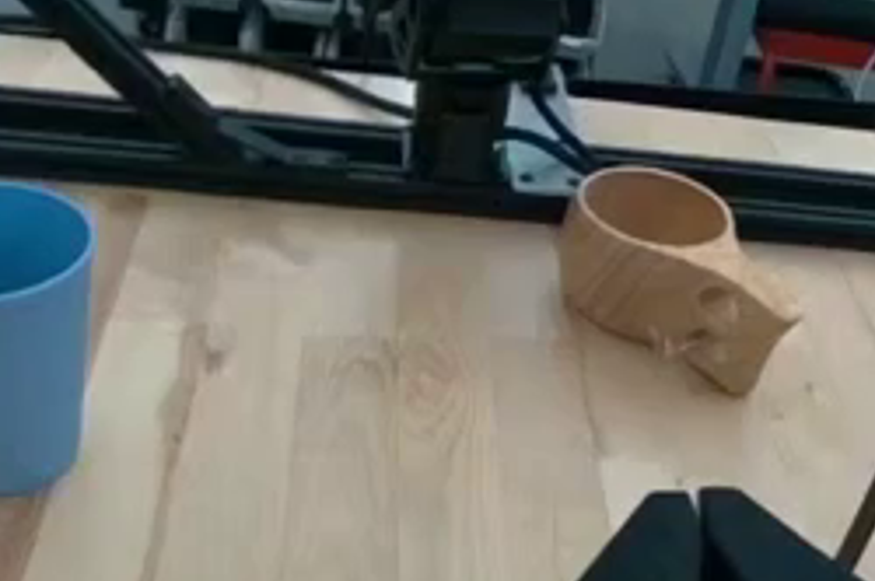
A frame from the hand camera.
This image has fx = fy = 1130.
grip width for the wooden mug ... 8.9 cm.
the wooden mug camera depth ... 58.1 cm.
